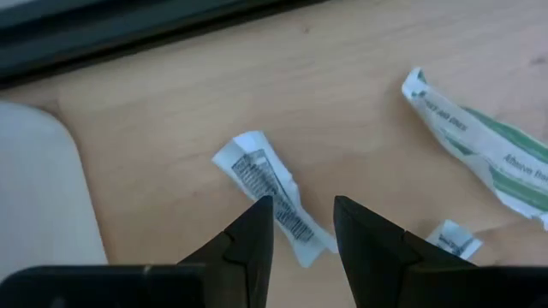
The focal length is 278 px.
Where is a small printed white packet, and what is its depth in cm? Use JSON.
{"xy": [267, 190], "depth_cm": 11.4}
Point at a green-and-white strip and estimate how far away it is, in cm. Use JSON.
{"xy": [479, 146], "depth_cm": 11.3}
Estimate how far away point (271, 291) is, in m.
0.125
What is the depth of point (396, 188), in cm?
11.9
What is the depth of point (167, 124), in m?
0.118
